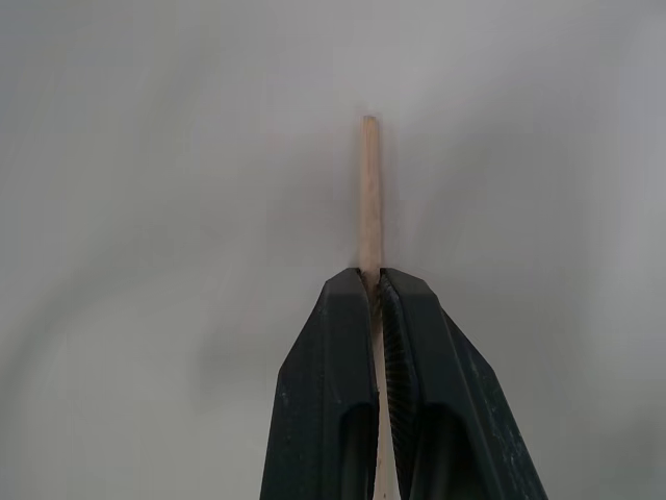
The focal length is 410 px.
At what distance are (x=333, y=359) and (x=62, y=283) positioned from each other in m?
0.083

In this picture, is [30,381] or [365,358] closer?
[365,358]

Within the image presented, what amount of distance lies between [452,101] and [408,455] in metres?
0.092

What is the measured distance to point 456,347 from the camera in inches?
2.73

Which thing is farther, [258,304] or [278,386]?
[258,304]

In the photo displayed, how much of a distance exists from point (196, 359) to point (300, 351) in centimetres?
4.8

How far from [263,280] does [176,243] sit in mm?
25

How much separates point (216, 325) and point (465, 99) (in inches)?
3.62

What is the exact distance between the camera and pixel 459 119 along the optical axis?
0.376 ft

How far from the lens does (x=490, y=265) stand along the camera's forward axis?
111 mm

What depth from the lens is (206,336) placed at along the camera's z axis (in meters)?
0.105

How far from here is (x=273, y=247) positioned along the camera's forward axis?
0.107 m

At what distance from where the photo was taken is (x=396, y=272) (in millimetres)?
92

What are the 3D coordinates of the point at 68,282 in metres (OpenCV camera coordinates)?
(-0.069, 0.008, 0.107)

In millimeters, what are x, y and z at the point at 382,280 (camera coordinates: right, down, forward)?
(11, 7, 91)

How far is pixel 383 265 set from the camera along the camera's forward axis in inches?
4.24

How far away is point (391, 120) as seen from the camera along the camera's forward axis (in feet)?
0.368

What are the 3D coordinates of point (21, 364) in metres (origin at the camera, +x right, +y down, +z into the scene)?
(-0.081, 0.029, 0.105)

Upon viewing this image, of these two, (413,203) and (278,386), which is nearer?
(278,386)

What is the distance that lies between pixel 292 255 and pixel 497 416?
0.062m

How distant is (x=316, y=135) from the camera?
11.0 cm
